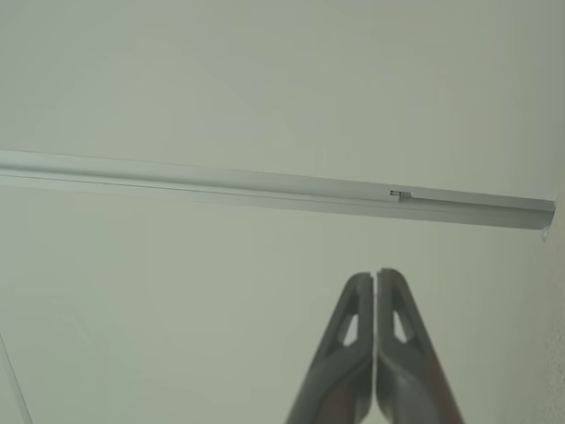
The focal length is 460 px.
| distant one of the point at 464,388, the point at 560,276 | The point at 464,388. |
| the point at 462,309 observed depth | 30.0 inches. |
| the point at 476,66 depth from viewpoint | 23.8 inches. |
